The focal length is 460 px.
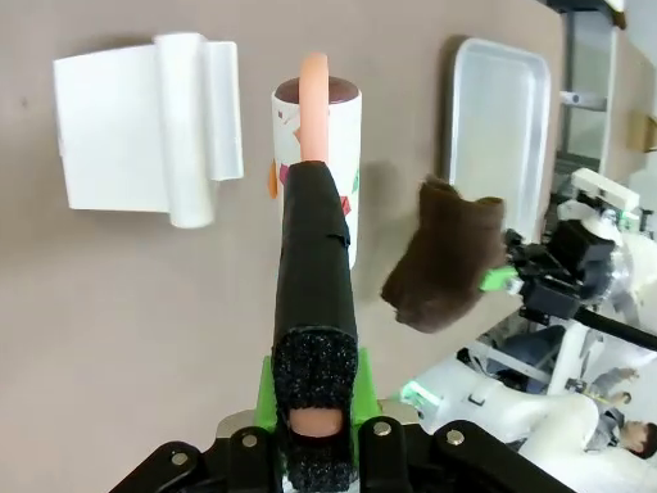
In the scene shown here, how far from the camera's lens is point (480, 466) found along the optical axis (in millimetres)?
93

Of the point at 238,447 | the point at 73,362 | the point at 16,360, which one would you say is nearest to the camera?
the point at 238,447

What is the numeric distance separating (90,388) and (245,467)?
0.992 feet

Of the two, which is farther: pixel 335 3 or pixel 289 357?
pixel 335 3

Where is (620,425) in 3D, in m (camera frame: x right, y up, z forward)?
(1.760, -1.045, 2.248)

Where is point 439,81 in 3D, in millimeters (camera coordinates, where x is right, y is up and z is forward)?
(137, 202, 534)

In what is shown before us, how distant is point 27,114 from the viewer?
0.816 ft

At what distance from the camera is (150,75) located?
242 millimetres

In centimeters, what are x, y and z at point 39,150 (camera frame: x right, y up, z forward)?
(-19.0, 6.5, 26.1)

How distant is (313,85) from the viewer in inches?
7.07

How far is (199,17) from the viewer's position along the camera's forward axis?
313 millimetres

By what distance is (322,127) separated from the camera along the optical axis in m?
0.183

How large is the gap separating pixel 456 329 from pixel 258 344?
0.412 m

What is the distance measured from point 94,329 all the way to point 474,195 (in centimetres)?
54.0

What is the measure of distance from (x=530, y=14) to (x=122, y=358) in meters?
0.774

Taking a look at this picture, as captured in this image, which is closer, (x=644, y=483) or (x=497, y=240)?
(x=497, y=240)

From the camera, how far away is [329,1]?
1.279 feet

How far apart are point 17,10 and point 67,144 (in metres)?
0.099

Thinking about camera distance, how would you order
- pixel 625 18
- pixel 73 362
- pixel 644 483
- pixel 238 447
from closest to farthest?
pixel 238 447, pixel 73 362, pixel 644 483, pixel 625 18

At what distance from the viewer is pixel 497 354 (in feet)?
7.305

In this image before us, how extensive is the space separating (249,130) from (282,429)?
30.4 cm

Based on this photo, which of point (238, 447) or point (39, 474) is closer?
point (238, 447)

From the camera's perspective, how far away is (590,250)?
0.414 m
